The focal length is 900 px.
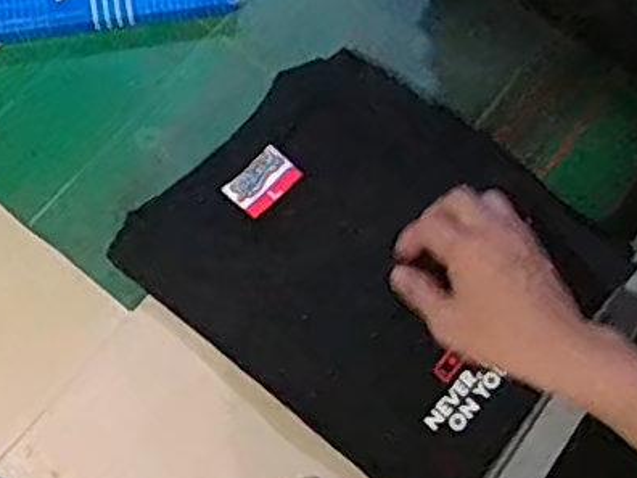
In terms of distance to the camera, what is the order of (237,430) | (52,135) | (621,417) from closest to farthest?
(621,417) < (237,430) < (52,135)

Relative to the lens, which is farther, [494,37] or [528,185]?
[494,37]

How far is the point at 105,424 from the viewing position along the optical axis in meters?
0.601

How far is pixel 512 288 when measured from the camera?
0.538 meters

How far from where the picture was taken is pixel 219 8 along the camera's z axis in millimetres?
707

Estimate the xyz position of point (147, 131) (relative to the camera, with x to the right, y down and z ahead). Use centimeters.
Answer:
(-13.0, -8.2, 67.7)

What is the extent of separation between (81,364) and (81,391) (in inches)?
0.75

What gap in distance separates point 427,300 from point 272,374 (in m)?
0.124

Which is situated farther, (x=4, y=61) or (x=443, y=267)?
(x=4, y=61)

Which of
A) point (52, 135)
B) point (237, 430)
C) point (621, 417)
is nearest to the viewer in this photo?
point (621, 417)

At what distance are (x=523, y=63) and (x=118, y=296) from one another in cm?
36.0

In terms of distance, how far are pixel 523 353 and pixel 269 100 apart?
0.883 ft

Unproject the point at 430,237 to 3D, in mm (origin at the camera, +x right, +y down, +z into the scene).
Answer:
(71, -1, 578)

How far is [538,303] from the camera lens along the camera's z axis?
1.757ft

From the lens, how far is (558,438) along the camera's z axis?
0.617 meters

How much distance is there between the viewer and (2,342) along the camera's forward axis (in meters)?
0.615

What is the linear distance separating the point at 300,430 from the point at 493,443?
129 millimetres

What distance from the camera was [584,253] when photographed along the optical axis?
64.3 cm

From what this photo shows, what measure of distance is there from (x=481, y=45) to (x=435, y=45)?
0.038m

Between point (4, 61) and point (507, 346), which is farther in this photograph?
point (4, 61)

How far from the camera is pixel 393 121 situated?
660mm

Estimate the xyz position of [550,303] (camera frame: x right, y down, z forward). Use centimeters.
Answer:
(13.8, 3.8, 54.3)

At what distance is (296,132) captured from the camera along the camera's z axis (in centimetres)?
66.7
